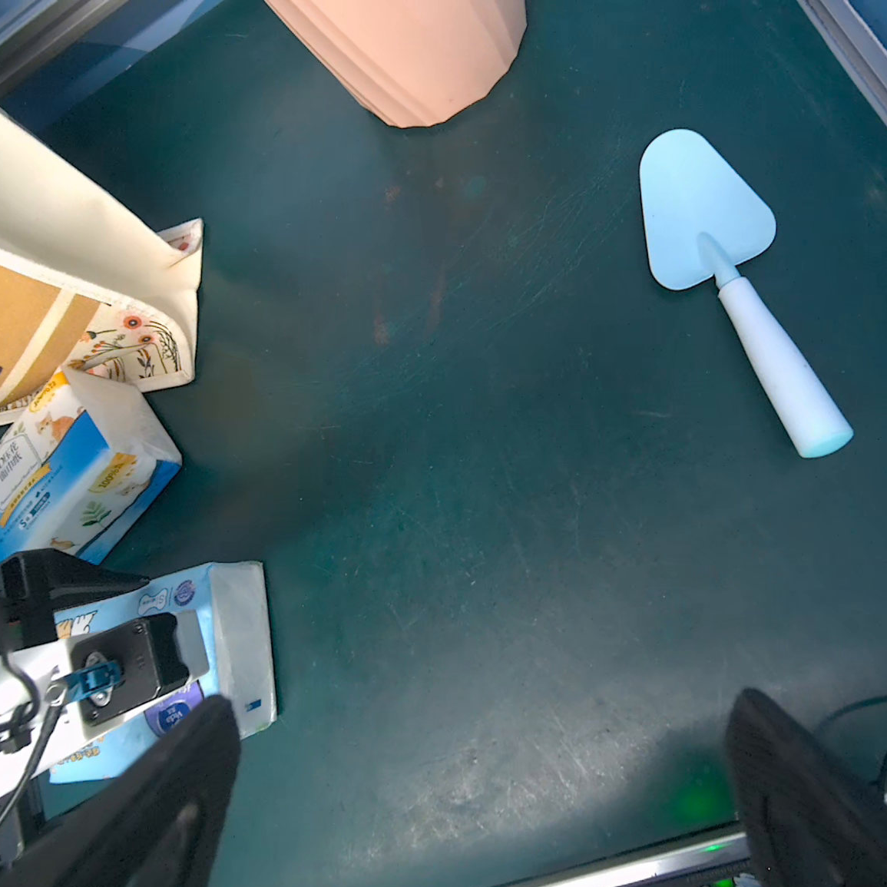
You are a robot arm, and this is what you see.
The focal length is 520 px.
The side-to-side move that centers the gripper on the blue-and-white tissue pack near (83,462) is 26.8 cm to the left.
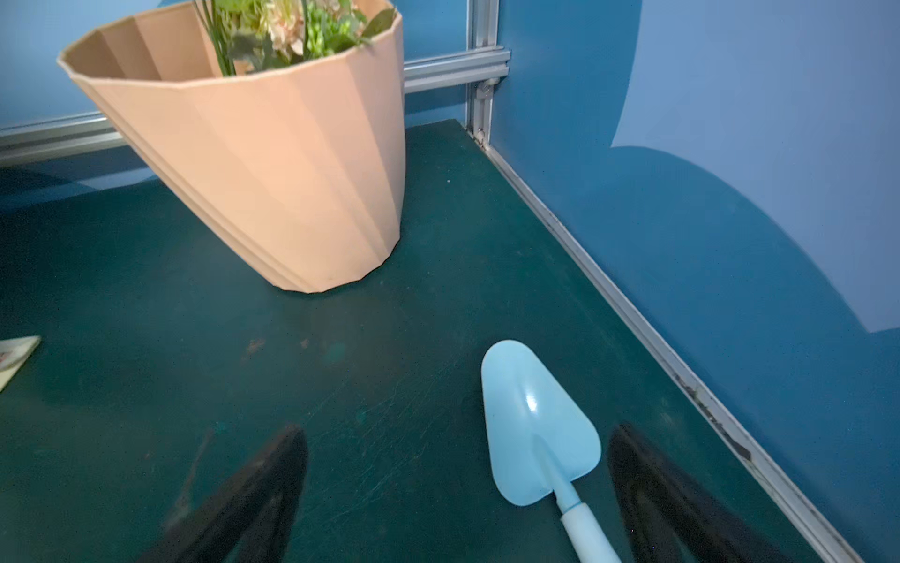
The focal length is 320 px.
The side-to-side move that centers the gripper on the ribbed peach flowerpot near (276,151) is 10.3 cm to the left.
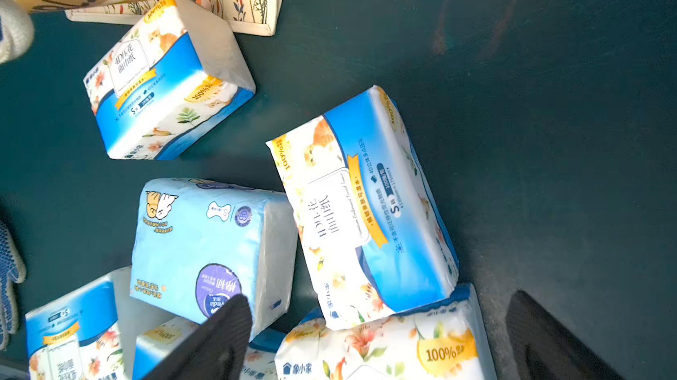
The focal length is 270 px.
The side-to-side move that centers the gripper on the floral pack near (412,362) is 2.1 cm to the right.
